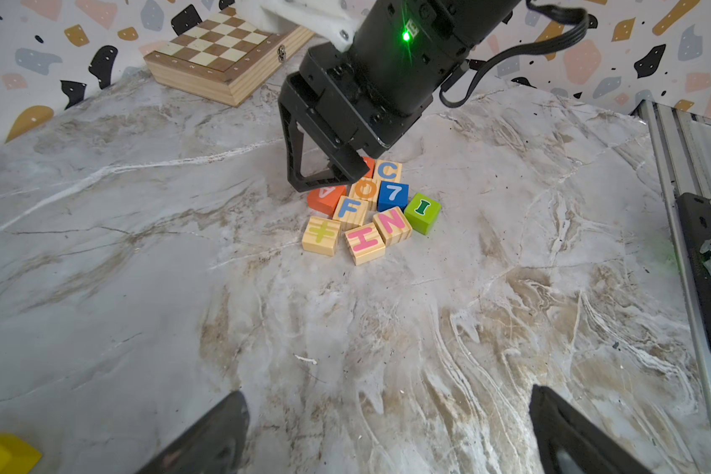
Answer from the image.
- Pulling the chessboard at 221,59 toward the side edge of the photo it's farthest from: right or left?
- Right.
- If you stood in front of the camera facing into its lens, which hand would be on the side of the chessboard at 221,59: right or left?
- Right.
